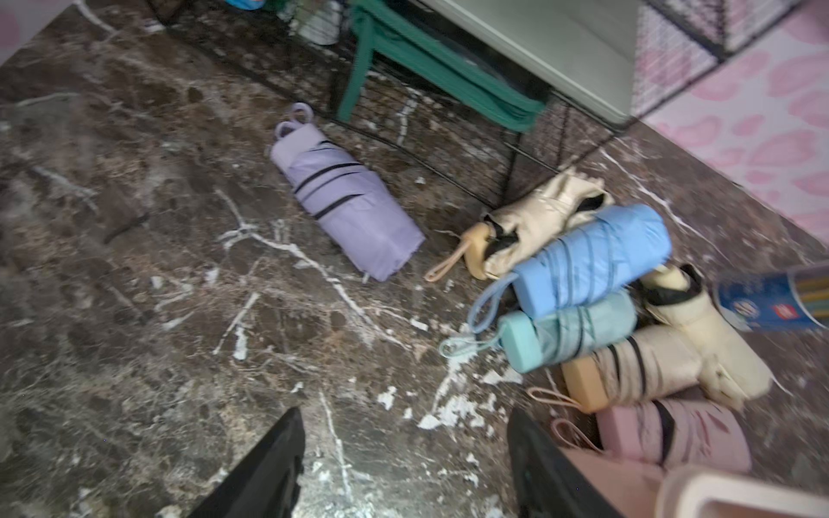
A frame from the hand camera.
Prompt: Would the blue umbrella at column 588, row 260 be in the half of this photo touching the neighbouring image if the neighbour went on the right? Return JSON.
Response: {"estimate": "yes"}

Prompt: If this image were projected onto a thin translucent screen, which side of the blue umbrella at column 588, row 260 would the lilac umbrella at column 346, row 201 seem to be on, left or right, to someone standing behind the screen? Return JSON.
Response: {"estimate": "right"}

